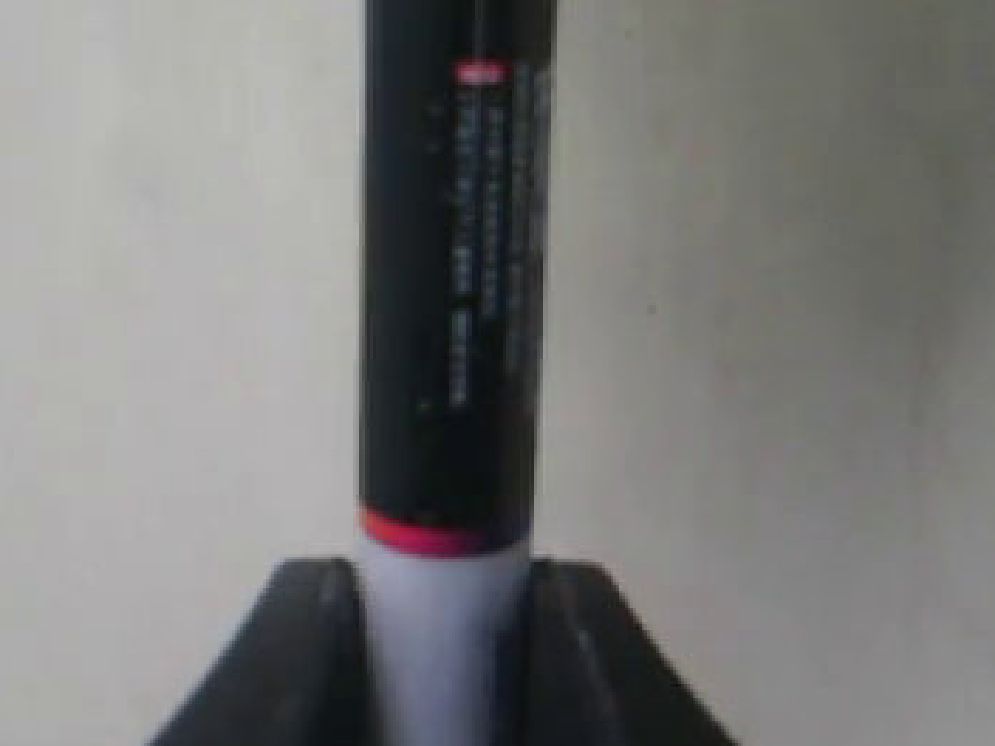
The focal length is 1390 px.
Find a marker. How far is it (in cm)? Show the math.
Location: (462, 190)
Edges: (362, 357), (537, 359)
Span in pixels = √((537 - 362)² + (359 - 357)²) = 175 px
Actual span ≈ 1.3 cm
Depth = focal length · actual span / span in pixels = 1390 · 1.3 / 175 = 10.3 cm
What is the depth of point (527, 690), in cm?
10.8
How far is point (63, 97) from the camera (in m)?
0.207
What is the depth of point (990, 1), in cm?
13.9
